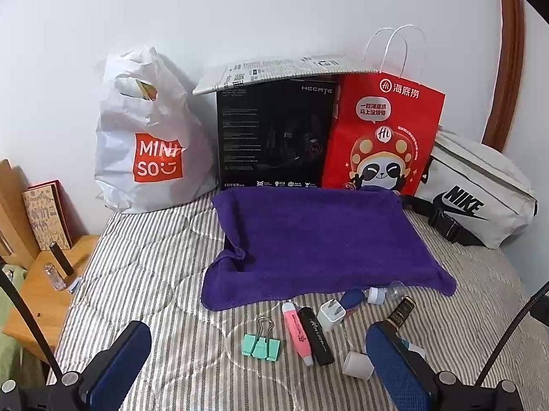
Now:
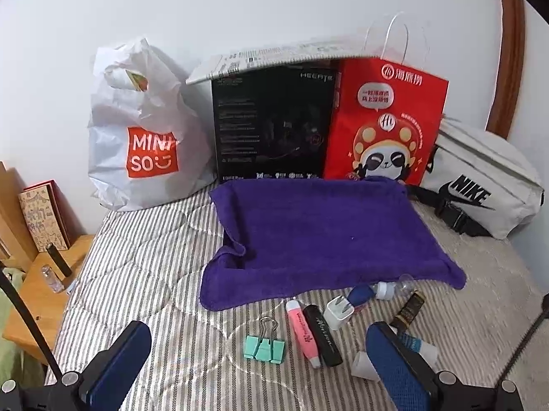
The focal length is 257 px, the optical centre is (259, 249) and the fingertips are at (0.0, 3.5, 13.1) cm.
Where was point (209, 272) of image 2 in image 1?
[210, 274]
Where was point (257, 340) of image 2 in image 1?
[254, 338]
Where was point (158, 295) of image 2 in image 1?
[161, 295]
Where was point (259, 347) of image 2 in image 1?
[256, 345]
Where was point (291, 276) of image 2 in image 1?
[288, 280]
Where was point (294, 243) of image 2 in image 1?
[292, 249]
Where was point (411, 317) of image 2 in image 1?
[401, 321]
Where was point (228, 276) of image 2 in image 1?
[228, 278]
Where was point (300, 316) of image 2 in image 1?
[295, 317]
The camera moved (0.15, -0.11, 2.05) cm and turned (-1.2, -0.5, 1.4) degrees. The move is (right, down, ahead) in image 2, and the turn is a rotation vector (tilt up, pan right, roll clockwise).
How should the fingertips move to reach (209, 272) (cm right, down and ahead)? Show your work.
In image 1: (210, 274)
Lens distortion: small
Corrected for the turn = (210, 274) rotated by (1.2, 0.5, -1.4) degrees = (213, 270)
Parallax in x = 213 - 209 = 4 px, too small to triangulate
Depth ~ 31.7 cm
Right of the camera = (x - centre x) * depth / focal length = (209 - 259) * 31.7 / 257 = -6.2 cm
Down from the camera = (y - centre y) * depth / focal length = (272 - 249) * 31.7 / 257 = 2.8 cm
Offset = (right, down, depth) - fingertips = (-6.2, 2.8, 31.7) - (0.0, 3.5, 13.1) = (-6.2, -0.7, 18.6) cm
Between the fingers? no
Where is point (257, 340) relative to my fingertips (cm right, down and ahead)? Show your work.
In image 1: (254, 338)
Lens distortion: small
Corrected for the turn = (254, 338) rotated by (1.2, 0.5, -1.4) degrees = (258, 332)
Parallax in y = 332 - 340 = -8 px, too small to triangulate
Depth ~ 27.4 cm
Right of the camera ~ -0.2 cm
Down from the camera ~ 10.0 cm
Offset = (right, down, depth) - fingertips = (-0.2, 10.0, 27.4) - (0.0, 3.5, 13.1) = (-0.2, 6.5, 14.3) cm
Between the fingers? no
